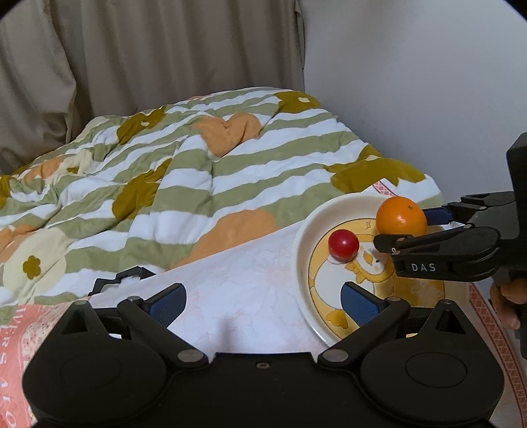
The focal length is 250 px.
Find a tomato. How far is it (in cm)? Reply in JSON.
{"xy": [343, 243], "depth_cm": 23.9}
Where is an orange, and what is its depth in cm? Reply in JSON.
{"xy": [399, 216], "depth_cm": 21.5}
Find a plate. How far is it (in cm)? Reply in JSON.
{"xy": [319, 275], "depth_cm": 24.2}
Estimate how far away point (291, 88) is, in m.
1.15
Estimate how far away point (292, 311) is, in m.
0.23
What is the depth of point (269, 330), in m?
0.21
